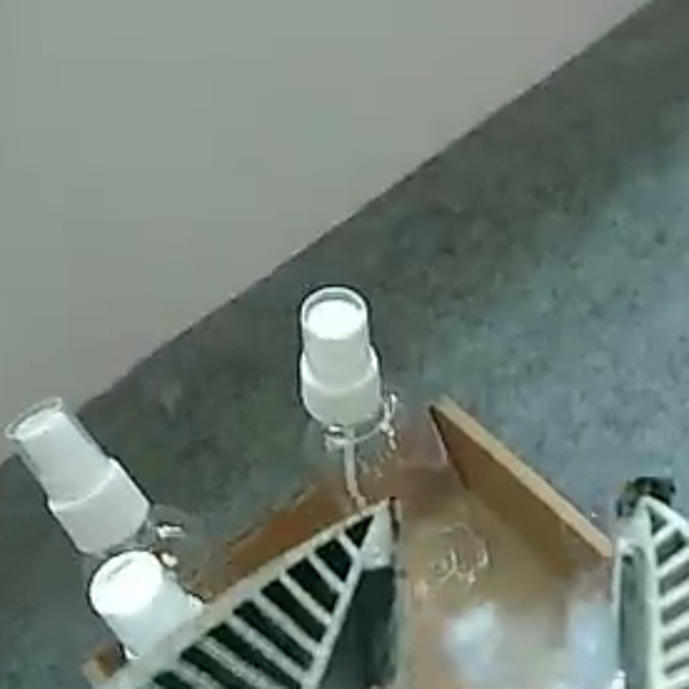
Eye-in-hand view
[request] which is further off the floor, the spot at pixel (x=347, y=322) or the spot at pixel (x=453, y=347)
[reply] spot at pixel (x=347, y=322)
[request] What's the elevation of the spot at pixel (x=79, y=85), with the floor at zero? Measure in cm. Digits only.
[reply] 13.1
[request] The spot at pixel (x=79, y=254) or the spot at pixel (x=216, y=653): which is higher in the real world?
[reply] spot at pixel (x=216, y=653)
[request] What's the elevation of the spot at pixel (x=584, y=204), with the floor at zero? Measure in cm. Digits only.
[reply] 0.0
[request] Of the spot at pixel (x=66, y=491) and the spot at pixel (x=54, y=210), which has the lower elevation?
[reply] spot at pixel (x=54, y=210)
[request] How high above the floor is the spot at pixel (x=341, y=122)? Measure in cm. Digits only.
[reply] 4.8
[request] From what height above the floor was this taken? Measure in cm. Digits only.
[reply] 33.5
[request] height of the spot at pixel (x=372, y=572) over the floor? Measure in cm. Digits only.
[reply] 23.5
